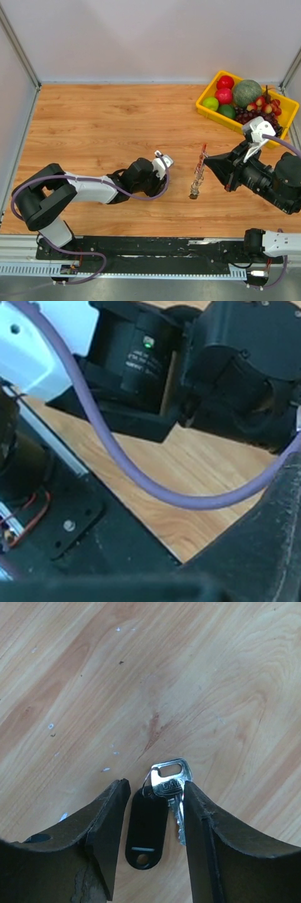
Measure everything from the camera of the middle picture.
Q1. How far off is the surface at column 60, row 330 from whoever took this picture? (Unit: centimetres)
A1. 38.1 centimetres.

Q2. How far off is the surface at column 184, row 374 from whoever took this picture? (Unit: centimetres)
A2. 38.1 centimetres.

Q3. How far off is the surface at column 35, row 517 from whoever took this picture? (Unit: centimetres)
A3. 66.5 centimetres.

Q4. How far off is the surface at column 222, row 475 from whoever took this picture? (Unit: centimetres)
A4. 60.0 centimetres.

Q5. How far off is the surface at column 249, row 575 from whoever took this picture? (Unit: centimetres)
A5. 7.8 centimetres.

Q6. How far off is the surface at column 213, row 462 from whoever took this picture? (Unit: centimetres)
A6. 61.0 centimetres.

